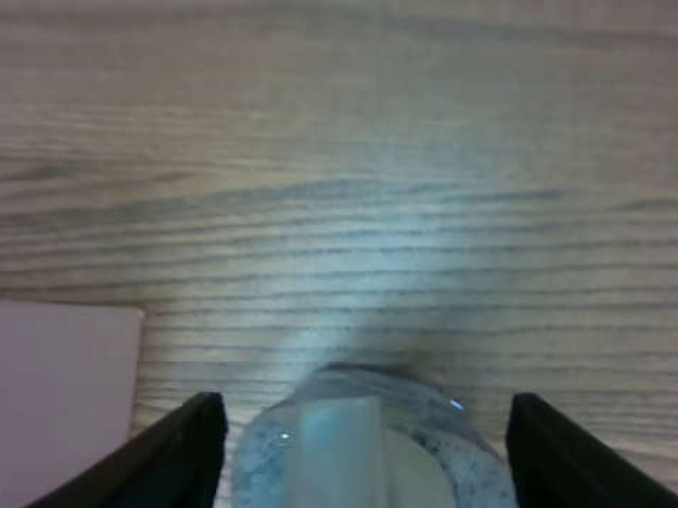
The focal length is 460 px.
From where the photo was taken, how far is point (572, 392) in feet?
0.692

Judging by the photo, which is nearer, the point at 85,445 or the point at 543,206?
the point at 85,445

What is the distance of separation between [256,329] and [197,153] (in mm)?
99

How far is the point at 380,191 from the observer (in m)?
0.233

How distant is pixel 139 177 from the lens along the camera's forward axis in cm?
24.9

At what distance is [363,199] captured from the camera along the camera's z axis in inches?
9.19

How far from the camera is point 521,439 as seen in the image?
86 millimetres

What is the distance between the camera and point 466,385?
217mm

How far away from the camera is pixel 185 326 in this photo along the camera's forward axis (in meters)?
0.236

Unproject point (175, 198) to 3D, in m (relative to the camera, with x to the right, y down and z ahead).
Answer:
(-0.086, -0.029, 0.245)

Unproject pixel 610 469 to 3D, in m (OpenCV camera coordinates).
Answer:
(0.038, 0.030, 0.061)

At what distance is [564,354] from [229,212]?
0.592 feet

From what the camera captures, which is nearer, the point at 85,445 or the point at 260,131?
the point at 85,445

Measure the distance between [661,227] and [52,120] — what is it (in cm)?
32.5

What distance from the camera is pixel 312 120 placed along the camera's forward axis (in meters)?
0.242

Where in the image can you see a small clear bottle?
(363, 438)

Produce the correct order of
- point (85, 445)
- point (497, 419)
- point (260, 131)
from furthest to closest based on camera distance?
point (260, 131)
point (497, 419)
point (85, 445)

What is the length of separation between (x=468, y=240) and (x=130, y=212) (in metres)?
0.176
